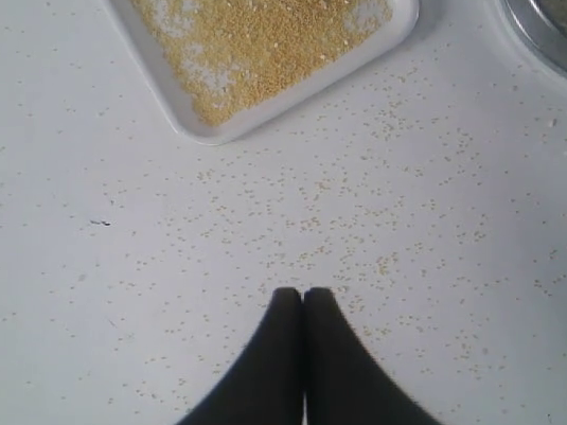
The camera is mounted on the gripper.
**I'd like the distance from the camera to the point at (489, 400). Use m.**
0.341 m or so.

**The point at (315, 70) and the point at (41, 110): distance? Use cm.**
About 20.0 cm, straight-line.

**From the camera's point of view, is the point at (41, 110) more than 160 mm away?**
yes

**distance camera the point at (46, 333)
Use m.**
Depth: 0.367 m.

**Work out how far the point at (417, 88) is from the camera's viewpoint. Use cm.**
Roughly 36.5 cm from the viewpoint.

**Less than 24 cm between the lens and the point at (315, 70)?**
no

